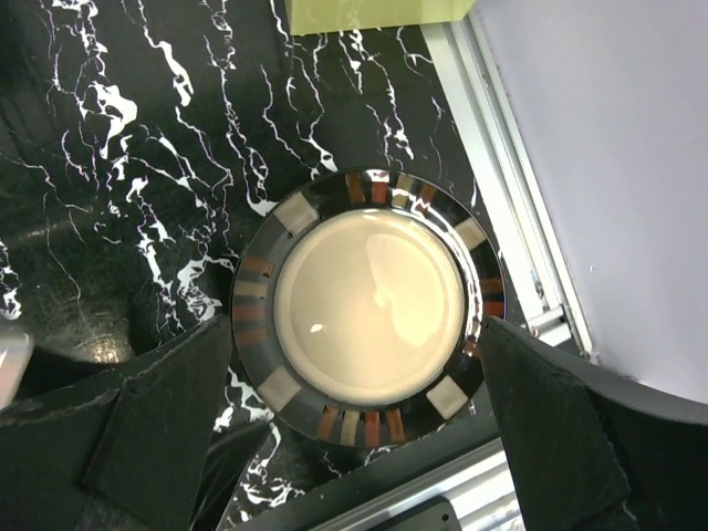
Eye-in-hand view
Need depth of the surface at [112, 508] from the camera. Depth: 79 millimeters.
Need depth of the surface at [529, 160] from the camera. Depth: 407 millimeters.
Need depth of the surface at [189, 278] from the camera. Depth: 346 millimeters.
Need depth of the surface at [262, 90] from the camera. Depth: 352 millimeters.
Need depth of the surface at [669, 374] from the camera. Depth: 372 millimeters.
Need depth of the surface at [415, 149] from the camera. Depth: 376 millimeters.
